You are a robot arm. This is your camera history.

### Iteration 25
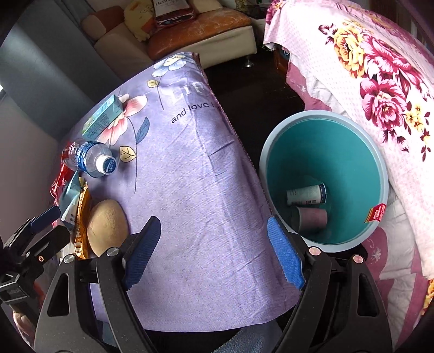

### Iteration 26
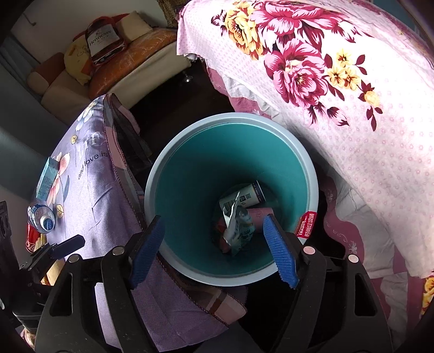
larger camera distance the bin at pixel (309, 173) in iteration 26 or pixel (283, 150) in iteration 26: pixel (283, 150) in iteration 26
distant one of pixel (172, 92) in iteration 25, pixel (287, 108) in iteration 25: pixel (287, 108) in iteration 25

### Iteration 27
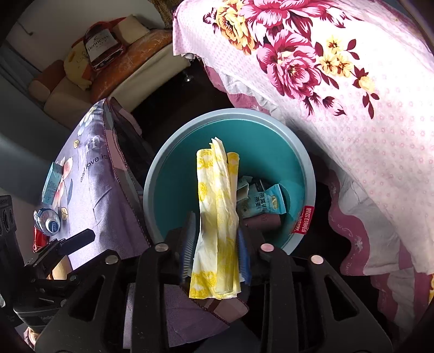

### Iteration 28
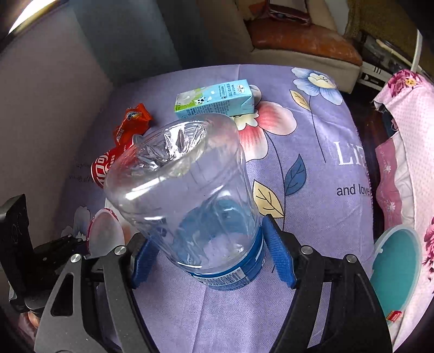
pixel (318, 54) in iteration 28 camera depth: 21.3 in
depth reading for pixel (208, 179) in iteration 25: 7.7 in

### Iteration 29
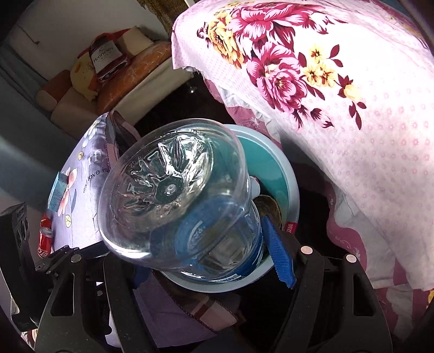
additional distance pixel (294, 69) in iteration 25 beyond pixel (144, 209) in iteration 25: 10.2 in

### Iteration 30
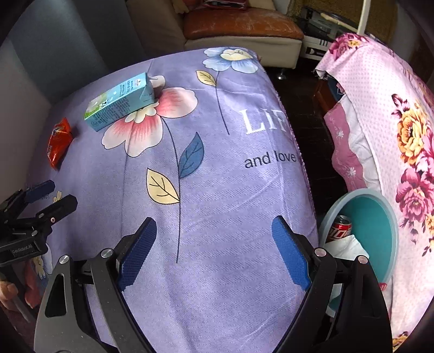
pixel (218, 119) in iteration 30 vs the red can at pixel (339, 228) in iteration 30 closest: pixel (218, 119) in iteration 30
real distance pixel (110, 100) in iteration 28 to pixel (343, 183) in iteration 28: 22.6 in
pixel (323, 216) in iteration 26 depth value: 16.1 in
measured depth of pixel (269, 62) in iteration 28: 26.8 in
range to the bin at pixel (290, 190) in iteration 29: 6.7 in
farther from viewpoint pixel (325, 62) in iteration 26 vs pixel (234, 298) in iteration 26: pixel (234, 298) in iteration 26
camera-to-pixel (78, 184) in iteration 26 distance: 9.2 in
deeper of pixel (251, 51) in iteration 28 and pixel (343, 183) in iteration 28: pixel (251, 51) in iteration 28
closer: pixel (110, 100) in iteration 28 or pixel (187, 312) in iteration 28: pixel (187, 312) in iteration 28
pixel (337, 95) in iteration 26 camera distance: 5.9 in
